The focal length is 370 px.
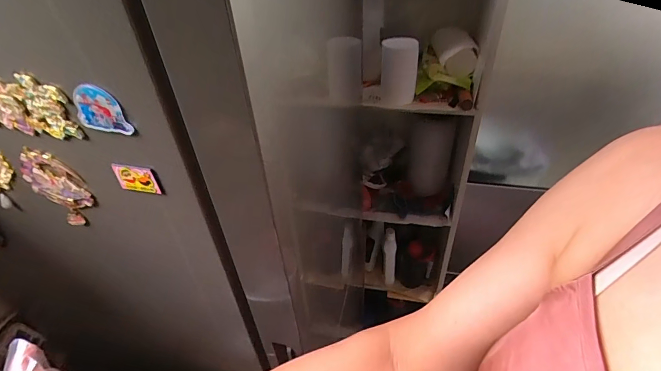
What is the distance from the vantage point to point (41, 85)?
0.992ft

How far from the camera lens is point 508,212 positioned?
1590 mm

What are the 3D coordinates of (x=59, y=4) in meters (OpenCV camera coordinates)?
(-0.187, -0.125, 0.254)

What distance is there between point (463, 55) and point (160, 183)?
0.79 metres

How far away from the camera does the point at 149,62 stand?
265mm

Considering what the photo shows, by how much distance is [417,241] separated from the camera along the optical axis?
133.5cm

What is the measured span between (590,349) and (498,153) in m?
1.42

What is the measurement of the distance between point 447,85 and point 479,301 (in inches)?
29.11

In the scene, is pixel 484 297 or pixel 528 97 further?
pixel 528 97

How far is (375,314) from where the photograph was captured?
5.203 feet

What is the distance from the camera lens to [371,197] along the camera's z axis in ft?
3.97

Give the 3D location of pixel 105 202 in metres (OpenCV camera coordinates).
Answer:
(-0.240, 0.019, 0.394)

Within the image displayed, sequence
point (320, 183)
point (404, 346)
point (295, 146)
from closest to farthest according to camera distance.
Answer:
point (404, 346) < point (295, 146) < point (320, 183)

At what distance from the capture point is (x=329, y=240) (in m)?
1.36

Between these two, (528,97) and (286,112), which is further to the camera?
(528,97)

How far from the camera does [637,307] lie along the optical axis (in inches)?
7.44

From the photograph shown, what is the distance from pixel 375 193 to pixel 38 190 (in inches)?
37.29

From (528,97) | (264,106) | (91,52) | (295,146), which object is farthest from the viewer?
(528,97)

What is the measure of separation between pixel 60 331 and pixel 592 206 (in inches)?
35.05

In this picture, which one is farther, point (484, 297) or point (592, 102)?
point (592, 102)

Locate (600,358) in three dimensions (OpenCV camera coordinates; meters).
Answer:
(0.138, 0.089, 0.188)

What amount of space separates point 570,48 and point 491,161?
493 millimetres

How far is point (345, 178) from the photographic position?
4.204ft
